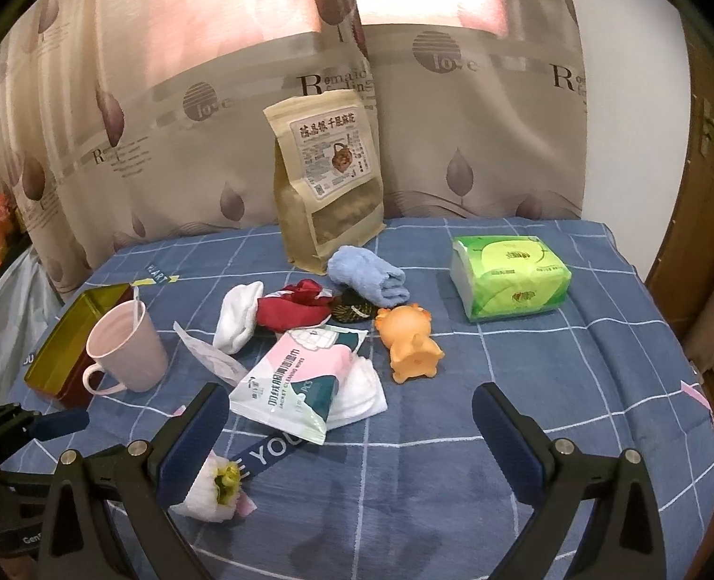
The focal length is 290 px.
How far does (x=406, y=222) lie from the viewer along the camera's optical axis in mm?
512

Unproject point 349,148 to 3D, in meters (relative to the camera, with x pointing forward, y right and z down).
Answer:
(0.391, -0.010, -0.209)

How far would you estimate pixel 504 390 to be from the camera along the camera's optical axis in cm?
24.2

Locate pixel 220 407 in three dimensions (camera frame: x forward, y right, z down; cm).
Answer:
(9.1, -5.0, 4.3)

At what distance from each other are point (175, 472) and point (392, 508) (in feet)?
0.58

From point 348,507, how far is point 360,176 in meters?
0.42

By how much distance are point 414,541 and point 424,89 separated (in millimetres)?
557

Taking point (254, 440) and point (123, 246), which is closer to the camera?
point (254, 440)

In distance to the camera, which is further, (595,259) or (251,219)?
(251,219)

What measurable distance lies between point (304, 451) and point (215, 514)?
97 millimetres

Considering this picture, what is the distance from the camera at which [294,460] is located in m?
0.21

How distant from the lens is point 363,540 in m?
0.15

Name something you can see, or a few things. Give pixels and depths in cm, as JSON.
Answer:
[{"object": "white sock", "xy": [236, 322], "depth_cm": 28.7}]

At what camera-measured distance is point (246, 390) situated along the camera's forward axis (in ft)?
0.69

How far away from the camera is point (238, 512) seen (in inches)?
6.70

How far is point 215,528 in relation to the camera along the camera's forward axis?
0.16 meters

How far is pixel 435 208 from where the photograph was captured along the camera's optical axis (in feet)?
1.73

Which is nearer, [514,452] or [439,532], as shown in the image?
[514,452]
